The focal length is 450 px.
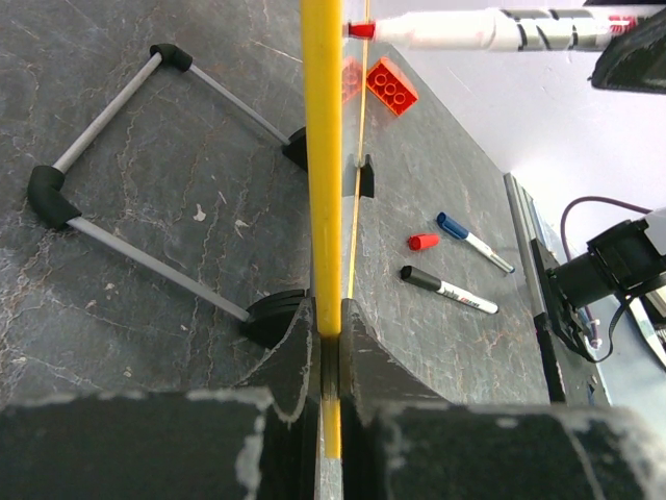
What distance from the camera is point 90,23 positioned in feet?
0.792

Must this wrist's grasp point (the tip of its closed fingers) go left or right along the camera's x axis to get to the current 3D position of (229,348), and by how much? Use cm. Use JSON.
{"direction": "left", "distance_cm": 4.5}

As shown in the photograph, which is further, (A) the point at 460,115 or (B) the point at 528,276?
(A) the point at 460,115

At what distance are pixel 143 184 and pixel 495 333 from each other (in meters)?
0.327

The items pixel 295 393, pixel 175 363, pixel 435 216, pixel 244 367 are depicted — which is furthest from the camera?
pixel 435 216

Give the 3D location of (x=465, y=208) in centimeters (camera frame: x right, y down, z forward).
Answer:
(16.0, -4.9, 54.0)

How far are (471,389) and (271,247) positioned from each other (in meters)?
0.187

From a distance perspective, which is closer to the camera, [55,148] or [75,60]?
[55,148]

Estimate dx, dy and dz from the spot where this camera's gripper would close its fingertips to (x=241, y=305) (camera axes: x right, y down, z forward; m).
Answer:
(-0.043, 0.008, 0.066)

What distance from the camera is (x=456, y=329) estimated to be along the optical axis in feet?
1.177

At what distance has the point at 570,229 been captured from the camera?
89.9 cm

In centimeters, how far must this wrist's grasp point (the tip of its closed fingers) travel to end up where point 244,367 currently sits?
7.0

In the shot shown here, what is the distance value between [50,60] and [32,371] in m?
0.147

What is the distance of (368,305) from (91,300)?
0.168 metres

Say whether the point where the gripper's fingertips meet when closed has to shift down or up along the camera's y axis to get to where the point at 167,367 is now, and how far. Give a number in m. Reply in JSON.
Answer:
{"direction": "down", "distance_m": 0.026}

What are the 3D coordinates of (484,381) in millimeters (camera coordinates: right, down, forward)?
(117, 102, 345)

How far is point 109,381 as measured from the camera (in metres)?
0.156

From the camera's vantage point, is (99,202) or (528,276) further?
(528,276)

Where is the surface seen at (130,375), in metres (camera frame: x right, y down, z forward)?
(-0.073, 0.045, 0.162)

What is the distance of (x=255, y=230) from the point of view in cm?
25.0

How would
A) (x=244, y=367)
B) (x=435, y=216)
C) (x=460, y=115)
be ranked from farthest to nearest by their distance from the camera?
(x=460, y=115), (x=435, y=216), (x=244, y=367)

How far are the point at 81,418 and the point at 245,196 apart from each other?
23.0 centimetres

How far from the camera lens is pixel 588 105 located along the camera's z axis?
749mm

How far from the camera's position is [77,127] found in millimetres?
201

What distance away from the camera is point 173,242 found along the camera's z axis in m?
0.206

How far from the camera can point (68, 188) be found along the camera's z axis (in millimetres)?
183

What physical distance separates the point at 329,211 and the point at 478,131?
2.618 ft
